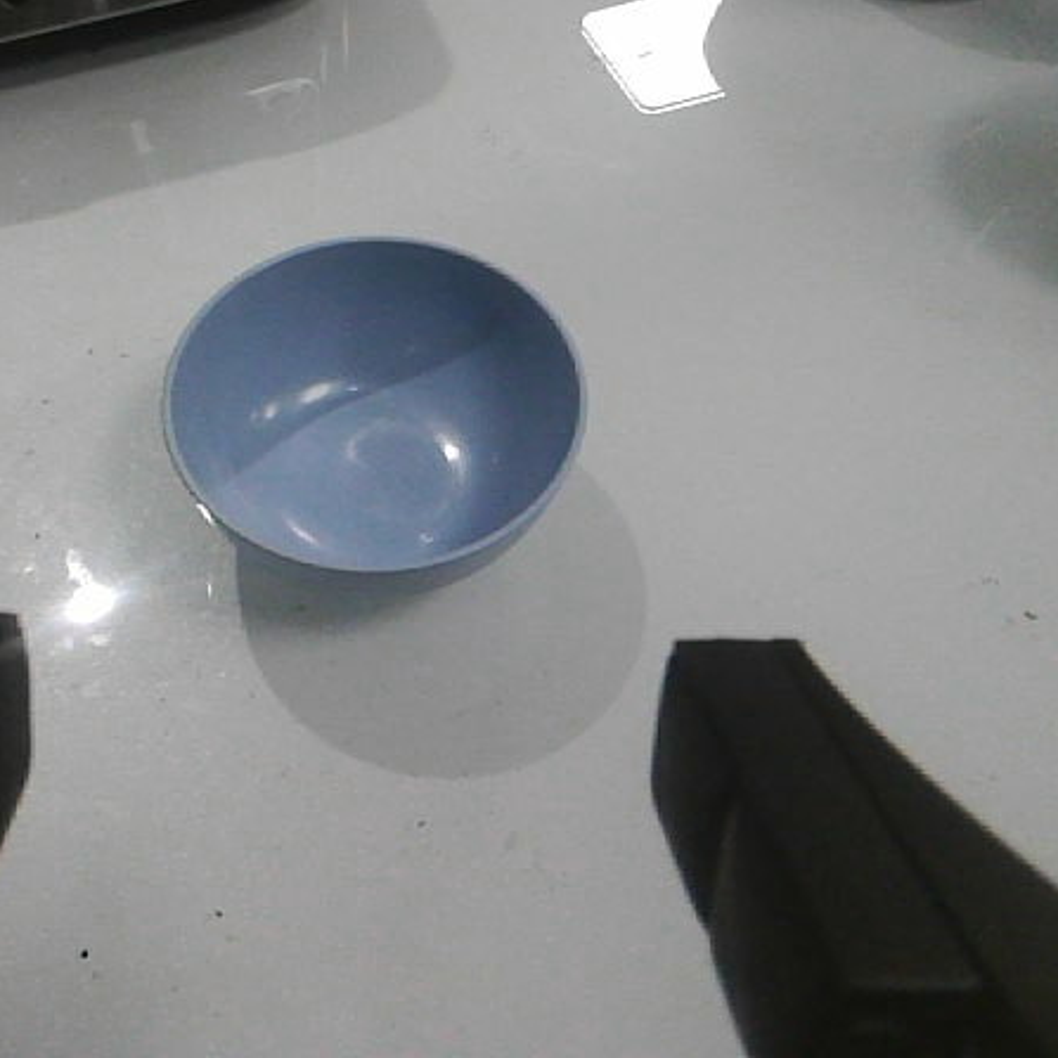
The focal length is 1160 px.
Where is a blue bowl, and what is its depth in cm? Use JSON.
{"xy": [375, 408], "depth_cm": 42.3}
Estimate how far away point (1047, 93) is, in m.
0.52
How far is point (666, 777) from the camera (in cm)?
10.6
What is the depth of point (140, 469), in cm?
42.1
